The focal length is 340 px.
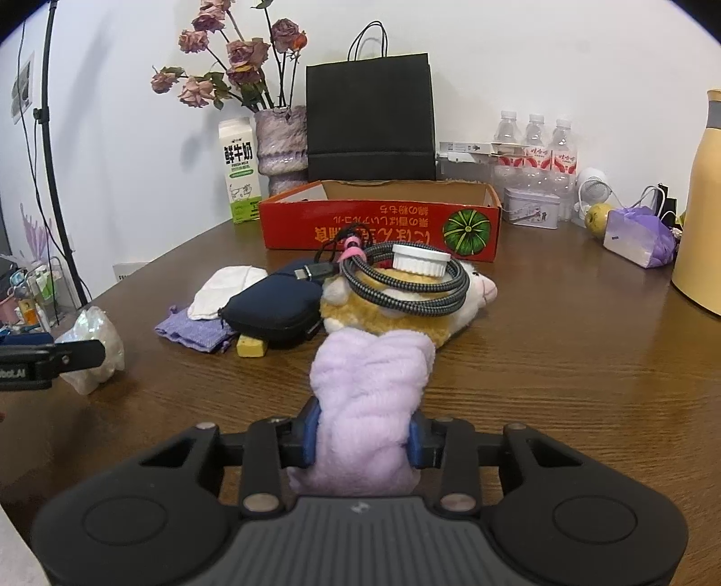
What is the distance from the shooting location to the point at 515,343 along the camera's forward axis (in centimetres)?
24.4

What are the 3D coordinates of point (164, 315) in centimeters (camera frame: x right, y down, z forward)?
(-21.5, -1.0, 32.2)

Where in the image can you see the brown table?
(563, 361)

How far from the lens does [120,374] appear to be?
233 millimetres

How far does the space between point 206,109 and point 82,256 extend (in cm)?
101.4

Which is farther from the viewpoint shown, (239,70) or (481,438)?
(239,70)

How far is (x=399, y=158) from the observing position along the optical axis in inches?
22.57

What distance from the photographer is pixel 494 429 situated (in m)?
0.175

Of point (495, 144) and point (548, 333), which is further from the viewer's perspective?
point (495, 144)

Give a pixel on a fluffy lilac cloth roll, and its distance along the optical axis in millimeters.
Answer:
(372, 370), 122 millimeters

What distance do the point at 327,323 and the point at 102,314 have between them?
0.624ft

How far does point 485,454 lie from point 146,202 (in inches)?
47.17

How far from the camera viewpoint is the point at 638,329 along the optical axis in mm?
247

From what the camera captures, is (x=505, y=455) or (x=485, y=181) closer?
(x=505, y=455)

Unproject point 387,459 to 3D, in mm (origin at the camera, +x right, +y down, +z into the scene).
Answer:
(8, 43, 100)

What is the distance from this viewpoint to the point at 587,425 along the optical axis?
0.166m

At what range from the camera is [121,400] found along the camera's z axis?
0.678 feet

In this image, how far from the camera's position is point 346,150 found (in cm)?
59.4

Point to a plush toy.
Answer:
(409, 324)

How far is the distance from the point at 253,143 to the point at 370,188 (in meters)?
0.286
